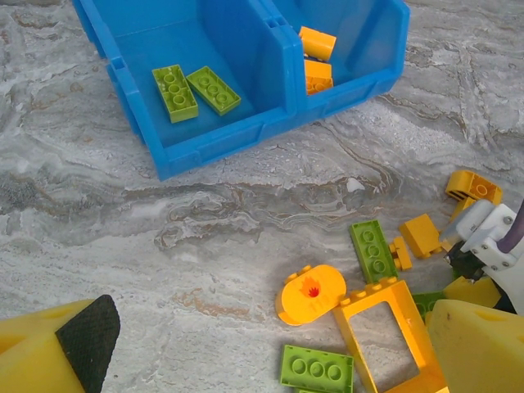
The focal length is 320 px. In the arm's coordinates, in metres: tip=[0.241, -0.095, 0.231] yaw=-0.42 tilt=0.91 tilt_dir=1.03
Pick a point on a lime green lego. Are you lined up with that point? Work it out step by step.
Lime green lego: at (221, 97)
Where the gripper would land if lowered straight down: (234, 342)
Offset right in the image ≈ -0.028 m
Offset up in the image ≈ 0.262 m
Image right, in the arm's axes = (cos(yaw), sin(yaw)) = (cos(-0.42), sin(-0.42)) = (0.913, -0.408)
Image up, in the arm's axes = (-sin(yaw), cos(yaw)) = (0.408, 0.913)
Move = offset right * image right + offset up * image up = -0.028 * (0.913, -0.408) + 0.262 * (0.408, 0.913) = (0.081, 0.251) m
Target = tip + move = (0.241, -0.095) + (0.081, 0.251) = (0.322, 0.156) m
Distance to move = sqrt(0.081^2 + 0.251^2) = 0.264 m
Lined up (within 0.02 m)? 0.264 >= 0.02, so no
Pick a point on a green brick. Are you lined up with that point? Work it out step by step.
Green brick: at (321, 372)
Where the gripper would land if lowered straight down: (234, 342)
Offset right in the image ≈ 0.078 m
Offset up in the image ≈ -0.024 m
Image right, in the arm's axes = (cos(yaw), sin(yaw)) = (cos(-0.42), sin(-0.42)) = (0.913, -0.408)
Image up, in the arm's axes = (-sin(yaw), cos(yaw)) = (0.408, 0.913)
Move = offset right * image right + offset up * image up = 0.078 * (0.913, -0.408) + (-0.024) * (0.408, 0.913) = (0.061, -0.054) m
Target = tip + move = (0.241, -0.095) + (0.061, -0.054) = (0.302, -0.149) m
Distance to move = sqrt(0.061^2 + (-0.054)^2) = 0.081 m
Lined up (within 0.02 m)? 0.081 >= 0.02, so no
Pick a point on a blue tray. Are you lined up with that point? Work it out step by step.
Blue tray: at (246, 38)
Where the gripper would land if lowered straight down: (234, 342)
Offset right in the image ≈ -0.004 m
Offset up in the image ≈ 0.286 m
Image right, in the arm's axes = (cos(yaw), sin(yaw)) = (cos(-0.42), sin(-0.42)) = (0.913, -0.408)
Image up, in the arm's axes = (-sin(yaw), cos(yaw)) = (0.408, 0.913)
Move = offset right * image right + offset up * image up = -0.004 * (0.913, -0.408) + 0.286 * (0.408, 0.913) = (0.113, 0.263) m
Target = tip + move = (0.241, -0.095) + (0.113, 0.263) = (0.354, 0.168) m
Distance to move = sqrt(0.113^2 + 0.263^2) = 0.286 m
Lined up (within 0.02 m)? 0.286 >= 0.02, so no
